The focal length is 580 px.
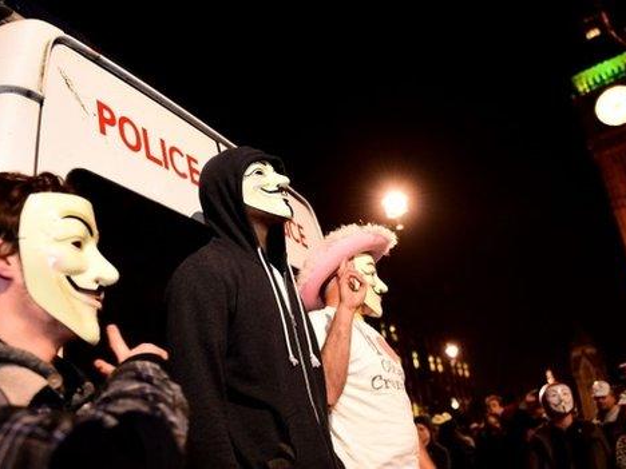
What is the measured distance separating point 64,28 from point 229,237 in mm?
1542

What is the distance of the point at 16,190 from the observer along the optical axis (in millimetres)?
1837

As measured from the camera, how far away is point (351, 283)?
11.7ft

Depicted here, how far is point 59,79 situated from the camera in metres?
2.45

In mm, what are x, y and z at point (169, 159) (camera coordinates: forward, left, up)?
(3070, 758, 394)

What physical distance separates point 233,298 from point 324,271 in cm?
150

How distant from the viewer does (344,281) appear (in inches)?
140

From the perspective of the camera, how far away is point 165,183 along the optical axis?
2939 millimetres

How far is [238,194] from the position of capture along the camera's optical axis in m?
2.91

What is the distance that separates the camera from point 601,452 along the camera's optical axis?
7139 mm

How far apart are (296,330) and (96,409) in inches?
55.3

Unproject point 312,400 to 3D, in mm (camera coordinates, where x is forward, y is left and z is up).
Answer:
(2537, 3, -720)

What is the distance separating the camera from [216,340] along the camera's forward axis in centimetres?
230

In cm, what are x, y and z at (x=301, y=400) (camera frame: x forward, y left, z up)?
(243, 5, -69)

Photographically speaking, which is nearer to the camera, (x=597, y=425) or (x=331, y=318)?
(x=331, y=318)

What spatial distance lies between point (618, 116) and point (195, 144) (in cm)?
387

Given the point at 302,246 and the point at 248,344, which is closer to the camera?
the point at 248,344

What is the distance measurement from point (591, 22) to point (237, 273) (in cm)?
593

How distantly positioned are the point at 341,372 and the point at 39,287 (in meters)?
1.81

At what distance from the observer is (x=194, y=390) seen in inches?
83.7

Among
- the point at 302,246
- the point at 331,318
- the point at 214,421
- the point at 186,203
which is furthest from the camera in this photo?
the point at 302,246

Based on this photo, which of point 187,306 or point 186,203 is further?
point 186,203

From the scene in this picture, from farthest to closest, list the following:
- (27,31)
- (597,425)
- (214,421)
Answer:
1. (597,425)
2. (27,31)
3. (214,421)
